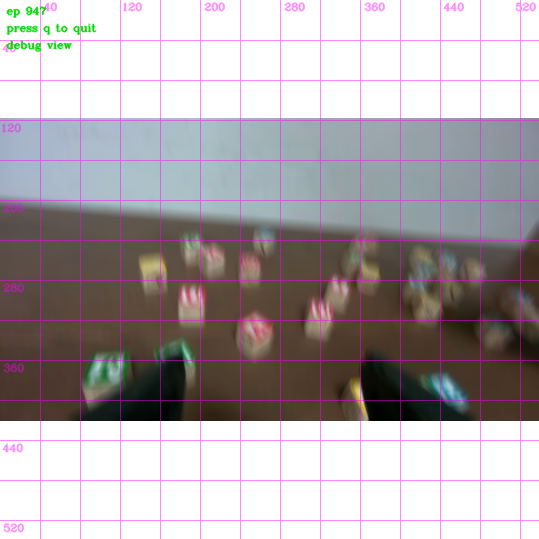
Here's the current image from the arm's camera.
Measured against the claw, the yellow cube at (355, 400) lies right.
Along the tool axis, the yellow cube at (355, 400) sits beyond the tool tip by 10.0 cm.
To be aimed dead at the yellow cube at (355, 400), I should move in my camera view down.
